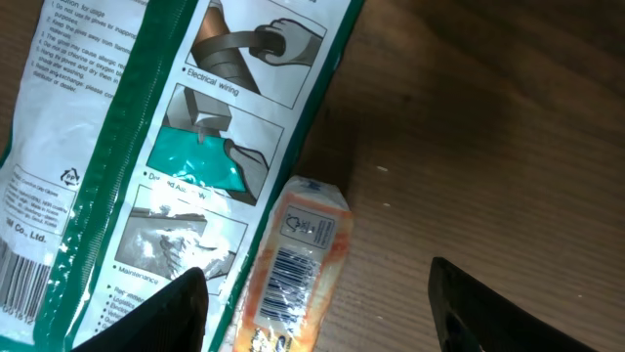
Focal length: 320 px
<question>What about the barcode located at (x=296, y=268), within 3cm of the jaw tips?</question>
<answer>yes</answer>
